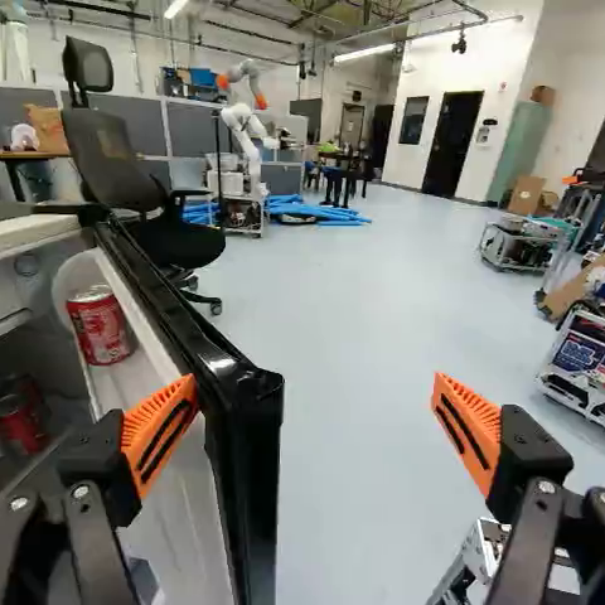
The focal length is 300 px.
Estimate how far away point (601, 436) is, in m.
1.198
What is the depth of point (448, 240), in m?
3.772
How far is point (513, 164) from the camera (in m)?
6.159
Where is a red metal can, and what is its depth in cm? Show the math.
Position in the image: (18, 425)
Edge pixels: (4, 396), (32, 453)
Span in pixels = √((32 − 4)² + (453 − 396)²) = 64 px
Real span ≈ 10.9 cm
Distance from the camera = focal length × real span / span in pixels = 300 × 10.9 / 64 = 51.1 cm
